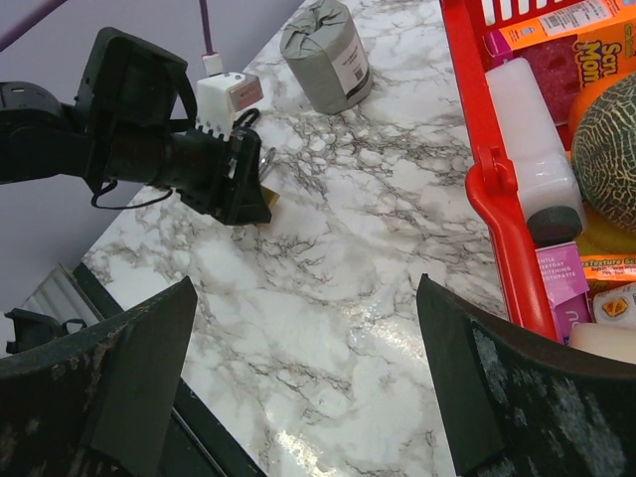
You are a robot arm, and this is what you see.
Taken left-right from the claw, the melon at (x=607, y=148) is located 19.2 cm right.
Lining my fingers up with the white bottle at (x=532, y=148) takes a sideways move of 16.9 cm right.
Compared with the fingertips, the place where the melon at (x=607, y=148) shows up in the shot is higher.
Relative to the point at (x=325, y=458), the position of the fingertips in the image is higher.
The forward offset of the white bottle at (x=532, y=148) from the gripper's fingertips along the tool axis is 16.3 cm.
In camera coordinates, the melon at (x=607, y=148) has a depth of 24.9 cm.
